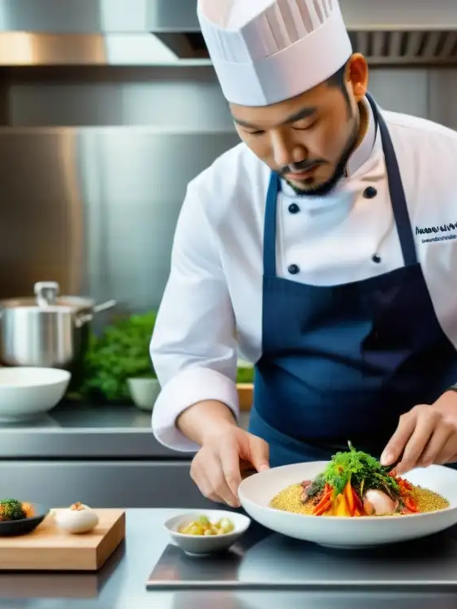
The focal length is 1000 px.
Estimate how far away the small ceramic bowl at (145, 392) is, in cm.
302.7
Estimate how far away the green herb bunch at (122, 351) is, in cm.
317.0
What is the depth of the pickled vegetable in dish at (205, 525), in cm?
151.6
